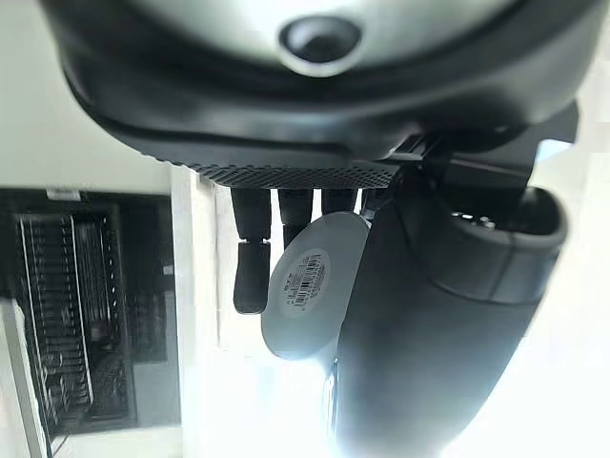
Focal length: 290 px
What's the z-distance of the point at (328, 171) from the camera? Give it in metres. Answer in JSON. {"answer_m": 0.113}
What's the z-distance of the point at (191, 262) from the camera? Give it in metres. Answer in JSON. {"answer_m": 0.642}
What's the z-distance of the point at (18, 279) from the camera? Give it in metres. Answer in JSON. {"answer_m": 0.596}
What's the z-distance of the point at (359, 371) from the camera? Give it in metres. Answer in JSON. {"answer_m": 0.071}
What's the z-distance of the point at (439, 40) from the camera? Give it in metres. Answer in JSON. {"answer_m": 0.040}
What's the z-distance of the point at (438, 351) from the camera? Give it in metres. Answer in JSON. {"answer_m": 0.061}
